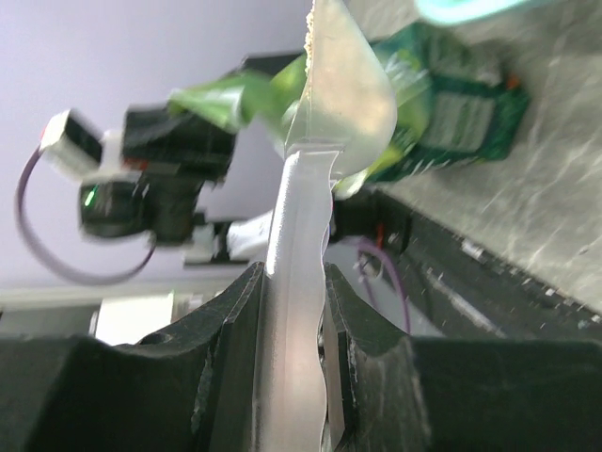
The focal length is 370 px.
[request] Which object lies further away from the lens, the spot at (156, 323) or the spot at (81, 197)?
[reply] the spot at (156, 323)
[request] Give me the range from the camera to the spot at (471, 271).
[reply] 38.3 cm
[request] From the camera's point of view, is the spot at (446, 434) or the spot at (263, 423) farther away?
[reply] the spot at (263, 423)
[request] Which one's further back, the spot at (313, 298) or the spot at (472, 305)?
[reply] the spot at (472, 305)
